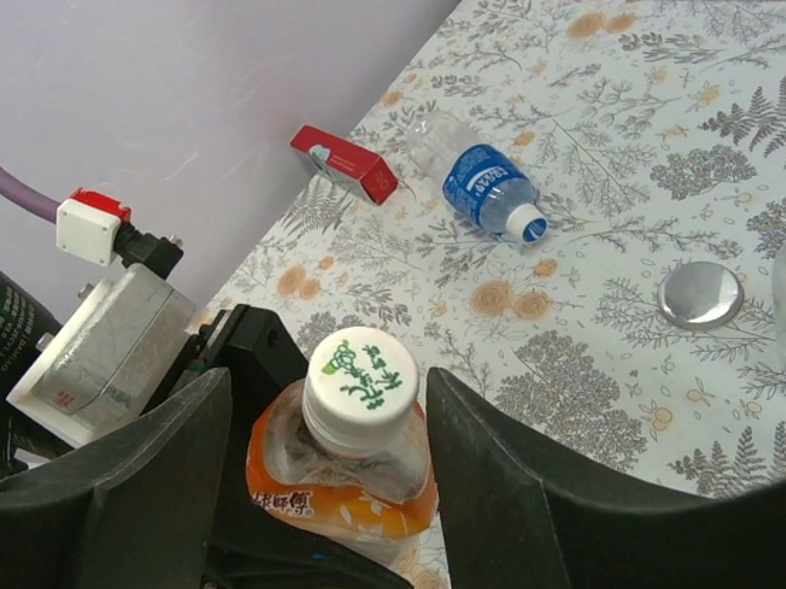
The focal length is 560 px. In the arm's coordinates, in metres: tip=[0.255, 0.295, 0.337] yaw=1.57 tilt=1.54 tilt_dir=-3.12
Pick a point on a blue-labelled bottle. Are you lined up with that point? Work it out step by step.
Blue-labelled bottle: at (484, 186)
Going straight down, the gripper lands at: (327, 381)
Gap right in the image: about -0.005 m, after correcting for the viewing angle (in raw pixels, the point is right of the landing spot)
Gap up in the image: about 0.329 m
Image right, in the arm's axes = (cos(yaw), sin(yaw)) = (cos(1.57), sin(1.57)) = (0.001, 1.000)
Image up, in the arm's axes = (-sin(yaw), cos(yaw)) = (-1.000, 0.001)
Move = gap right * image right + gap up * image up = -0.005 * (0.001, 1.000) + 0.329 * (-1.000, 0.001) = (-0.329, -0.005) m
Goal = tip + move = (0.255, 0.295) + (-0.329, -0.005) = (-0.074, 0.290) m
Length of the move = sqrt((-0.329)^2 + (-0.005)^2) = 0.329 m
Lined up (within 0.02 m)? 0.329 >= 0.02, so no
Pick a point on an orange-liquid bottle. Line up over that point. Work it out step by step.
Orange-liquid bottle: at (339, 467)
Going straight down, the gripper lands at: (327, 381)
Gap right in the image: about -0.019 m, after correcting for the viewing angle (in raw pixels, the point is right of the landing spot)
Gap up in the image: about -0.008 m
Image right, in the arm's axes = (cos(yaw), sin(yaw)) = (cos(1.57), sin(1.57)) = (0.001, 1.000)
Image up, in the arm's axes = (-sin(yaw), cos(yaw)) = (-1.000, 0.001)
Move = gap right * image right + gap up * image up = -0.019 * (0.001, 1.000) + (-0.008) * (-1.000, 0.001) = (0.008, -0.019) m
Goal = tip + move = (0.255, 0.295) + (0.008, -0.019) = (0.263, 0.276) m
Length of the move = sqrt(0.008^2 + (-0.019)^2) = 0.021 m
Lined up before moving (within 0.02 m)? 0.021 >= 0.02, so no
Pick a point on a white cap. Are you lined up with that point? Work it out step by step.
White cap: at (362, 385)
Going straight down, the gripper lands at: (327, 381)
Gap right in the image: about 0.010 m
Gap up in the image: about -0.004 m
Image right, in the arm's axes = (cos(yaw), sin(yaw)) = (cos(1.57), sin(1.57)) = (0.001, 1.000)
Image up, in the arm's axes = (-sin(yaw), cos(yaw)) = (-1.000, 0.001)
Move = gap right * image right + gap up * image up = 0.010 * (0.001, 1.000) + (-0.004) * (-1.000, 0.001) = (0.004, 0.010) m
Goal = tip + move = (0.255, 0.295) + (0.004, 0.010) = (0.259, 0.305) m
Length of the move = sqrt(0.004^2 + 0.010^2) = 0.011 m
Lined up (within 0.02 m)? 0.011 < 0.02, so yes
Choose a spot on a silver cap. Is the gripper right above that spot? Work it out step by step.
Silver cap: at (703, 295)
Going straight down, the gripper lands at: (327, 381)
Gap right in the image: about 0.115 m
Gap up in the image: about 0.178 m
Image right, in the arm's axes = (cos(yaw), sin(yaw)) = (cos(1.57), sin(1.57)) = (0.001, 1.000)
Image up, in the arm's axes = (-sin(yaw), cos(yaw)) = (-1.000, 0.001)
Move = gap right * image right + gap up * image up = 0.115 * (0.001, 1.000) + 0.178 * (-1.000, 0.001) = (-0.178, 0.115) m
Goal = tip + move = (0.255, 0.295) + (-0.178, 0.115) = (0.077, 0.410) m
Length of the move = sqrt((-0.178)^2 + 0.115^2) = 0.212 m
Lined up (within 0.02 m)? 0.212 >= 0.02, so no
